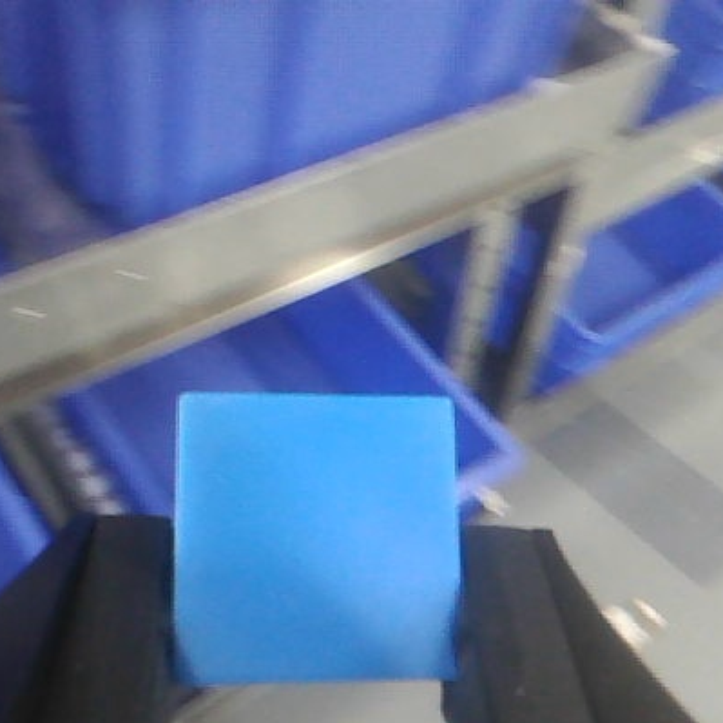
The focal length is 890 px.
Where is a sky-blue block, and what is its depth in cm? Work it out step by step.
Position in the image: (318, 537)
Endpoints: (318, 394), (318, 682)
Size in pixels = 682 - 394 = 288 px
Real size ≈ 3.9 cm
Depth = focal length × real size / size in pixels = 890 × 3.9 / 288 = 12.1 cm
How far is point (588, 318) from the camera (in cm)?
143.5
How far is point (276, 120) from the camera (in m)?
0.538
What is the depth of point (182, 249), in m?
0.539
